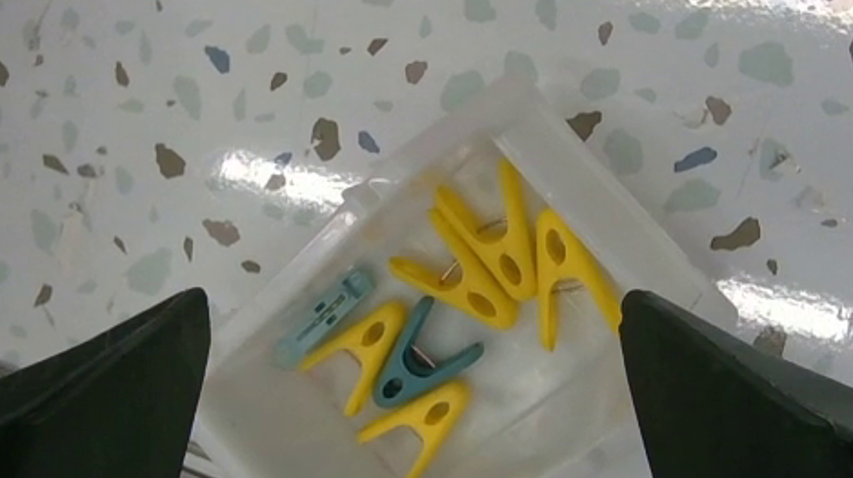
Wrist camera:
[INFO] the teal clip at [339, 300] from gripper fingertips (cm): 17
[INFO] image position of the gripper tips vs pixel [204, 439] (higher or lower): higher
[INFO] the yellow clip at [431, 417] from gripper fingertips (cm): 18
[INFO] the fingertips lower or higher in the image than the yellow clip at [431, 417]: higher
